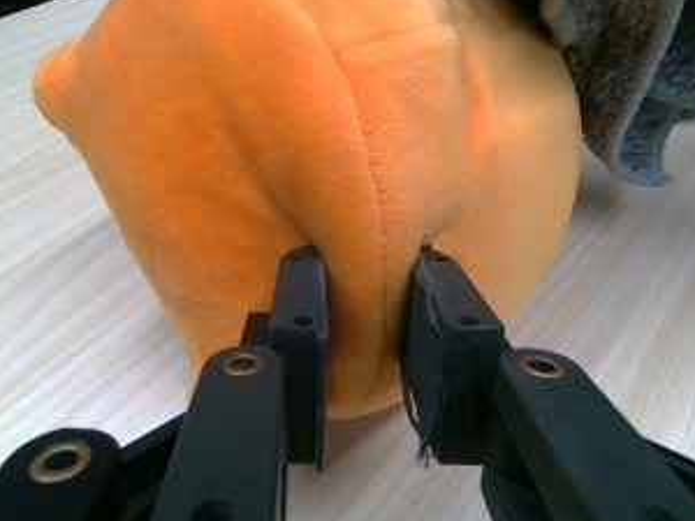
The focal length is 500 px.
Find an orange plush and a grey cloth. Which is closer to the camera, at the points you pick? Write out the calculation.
Orange plush: pixel (344, 119), depth ≈ 8.5 cm
Grey cloth: pixel (682, 52), depth ≈ 15.1 cm
Compare the depths: 8.5 < 15.1
Closer: orange plush
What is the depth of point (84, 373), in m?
0.156
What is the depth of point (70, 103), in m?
0.118
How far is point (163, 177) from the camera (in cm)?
10.1
